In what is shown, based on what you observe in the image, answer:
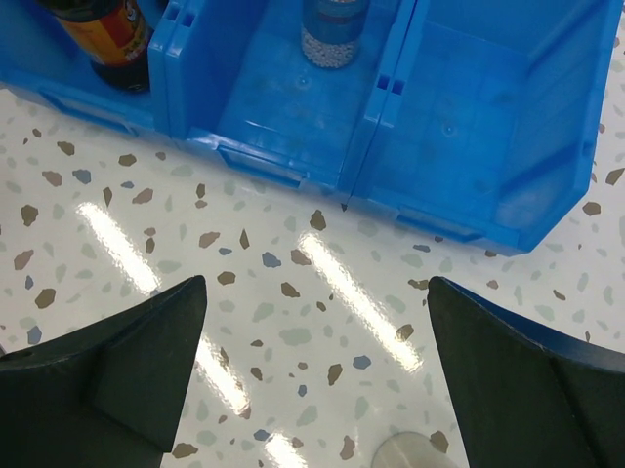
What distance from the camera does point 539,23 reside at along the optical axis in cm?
36.1

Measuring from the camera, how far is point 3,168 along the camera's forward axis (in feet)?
1.14

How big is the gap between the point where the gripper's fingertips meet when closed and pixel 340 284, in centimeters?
20.2

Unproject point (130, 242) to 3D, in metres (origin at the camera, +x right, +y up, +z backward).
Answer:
(-0.171, -0.002, -0.344)

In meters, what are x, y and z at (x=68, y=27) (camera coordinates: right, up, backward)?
(-0.183, 0.154, -0.276)

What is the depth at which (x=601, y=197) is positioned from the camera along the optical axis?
38.1 centimetres

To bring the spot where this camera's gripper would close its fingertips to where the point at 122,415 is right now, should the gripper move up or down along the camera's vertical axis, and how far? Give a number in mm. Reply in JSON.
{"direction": "down", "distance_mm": 24}

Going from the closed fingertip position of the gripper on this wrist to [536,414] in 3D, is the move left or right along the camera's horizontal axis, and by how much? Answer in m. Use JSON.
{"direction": "right", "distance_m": 0.042}

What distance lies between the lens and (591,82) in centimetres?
27.6

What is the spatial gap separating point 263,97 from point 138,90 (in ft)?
0.38

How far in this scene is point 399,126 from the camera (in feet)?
1.24

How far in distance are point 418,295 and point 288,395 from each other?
0.477ft

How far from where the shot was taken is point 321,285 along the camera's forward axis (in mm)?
348

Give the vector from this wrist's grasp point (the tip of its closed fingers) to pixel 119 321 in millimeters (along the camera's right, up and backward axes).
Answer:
(-52, -4, 48)

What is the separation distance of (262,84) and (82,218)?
0.687 feet

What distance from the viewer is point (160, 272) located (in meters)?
0.34

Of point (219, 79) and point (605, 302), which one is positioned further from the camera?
point (605, 302)

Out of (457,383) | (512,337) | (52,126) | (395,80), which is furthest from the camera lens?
(52,126)

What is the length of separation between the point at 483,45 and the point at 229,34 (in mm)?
260

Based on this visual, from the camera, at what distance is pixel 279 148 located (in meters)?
0.36

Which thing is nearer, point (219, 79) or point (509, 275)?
point (219, 79)

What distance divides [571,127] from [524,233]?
0.09 meters

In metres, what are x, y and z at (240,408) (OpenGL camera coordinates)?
(-0.068, -0.143, -0.326)

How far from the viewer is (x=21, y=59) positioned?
12.32 inches

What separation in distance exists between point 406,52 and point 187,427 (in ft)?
1.12

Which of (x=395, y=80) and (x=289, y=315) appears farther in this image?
(x=289, y=315)

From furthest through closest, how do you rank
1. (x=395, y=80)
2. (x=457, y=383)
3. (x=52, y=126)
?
(x=52, y=126), (x=395, y=80), (x=457, y=383)
